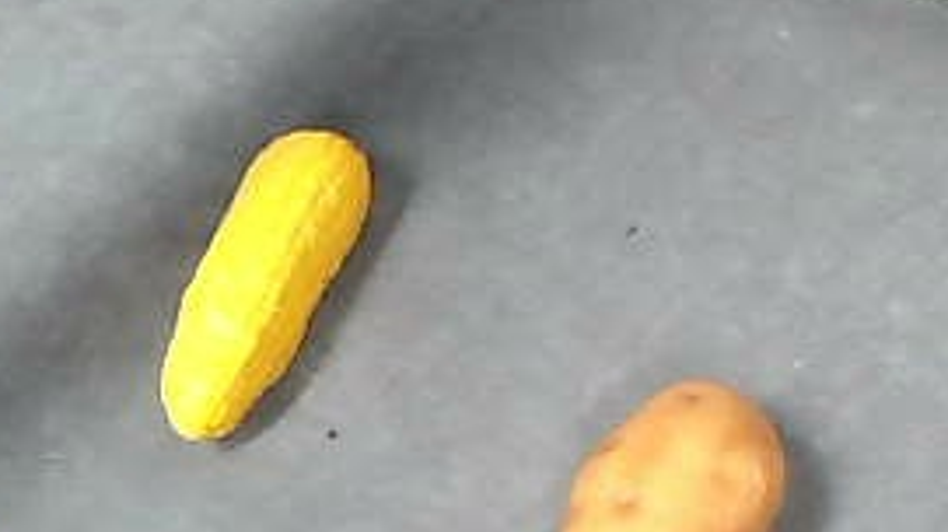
The distance between the lens and the yellow ribbed corn cob near (267, 281) is 57.2 centimetres.
At its longest, the yellow ribbed corn cob near (267, 281) measures roughly 13.0 centimetres.
Edge to edge, the yellow ribbed corn cob near (267, 281) spans 4.5 centimetres.
